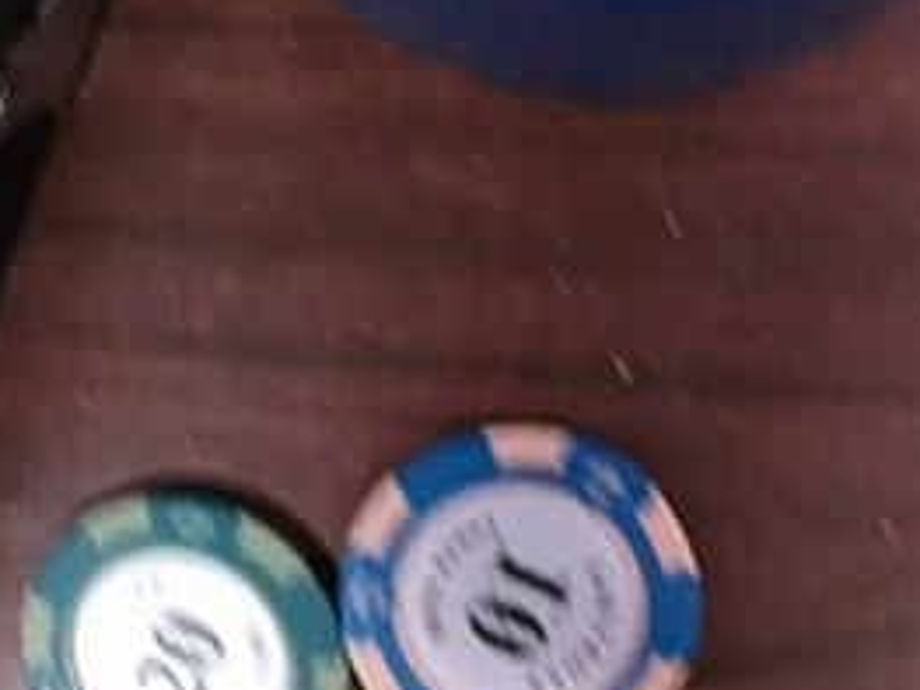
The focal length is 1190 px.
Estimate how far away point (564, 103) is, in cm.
13.1
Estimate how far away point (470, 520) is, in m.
0.129
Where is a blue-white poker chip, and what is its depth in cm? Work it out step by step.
Location: (519, 572)
Endpoints: (360, 681), (676, 523)
Size in the image = sqrt((676 - 360)^2 + (681 - 523)^2) = 353 px
Physical size: about 4.0 cm
Depth = focal length * physical size / size in the image = 1190 * 4.0 / 353 = 13.5 cm
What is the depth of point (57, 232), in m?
0.134
